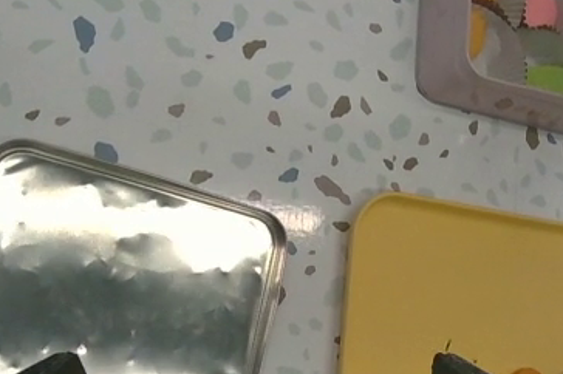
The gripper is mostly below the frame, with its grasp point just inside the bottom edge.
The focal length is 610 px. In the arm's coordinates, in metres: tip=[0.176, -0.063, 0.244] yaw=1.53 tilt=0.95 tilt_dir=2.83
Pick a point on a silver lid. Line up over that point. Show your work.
Silver lid: at (109, 292)
Spot straight below the gripper: (130, 325)
Error right in the image: about -0.013 m
Error up in the image: about 0.019 m
Image right, in the arm's axes = (cos(yaw), sin(yaw)) = (cos(1.53), sin(1.53)) = (0.041, 0.999)
Image up, in the arm's axes = (-sin(yaw), cos(yaw)) = (-0.999, 0.041)
Move = error right * image right + error up * image up = -0.013 * (0.041, 0.999) + 0.019 * (-0.999, 0.041) = (-0.020, -0.012) m
Goal = tip + move = (0.176, -0.063) + (-0.020, -0.012) = (0.156, -0.075) m
Length of the move = sqrt((-0.020)^2 + (-0.012)^2) = 0.023 m
Lined up to begin with (within 0.02 m)? 0.023 >= 0.02, so no
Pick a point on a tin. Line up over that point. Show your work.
Tin: at (446, 14)
Spot straight below the gripper: (130, 325)
Error right in the image: about 0.206 m
Error up in the image: about 0.217 m
Image right, in the arm's axes = (cos(yaw), sin(yaw)) = (cos(1.53), sin(1.53)) = (0.041, 0.999)
Image up, in the arm's axes = (-sin(yaw), cos(yaw)) = (-0.999, 0.041)
Move = error right * image right + error up * image up = 0.206 * (0.041, 0.999) + 0.217 * (-0.999, 0.041) = (-0.208, 0.215) m
Goal = tip + move = (0.176, -0.063) + (-0.208, 0.215) = (-0.032, 0.152) m
Length of the move = sqrt((-0.208)^2 + 0.215^2) = 0.299 m
Lined up to begin with (within 0.02 m)? 0.299 >= 0.02, so no
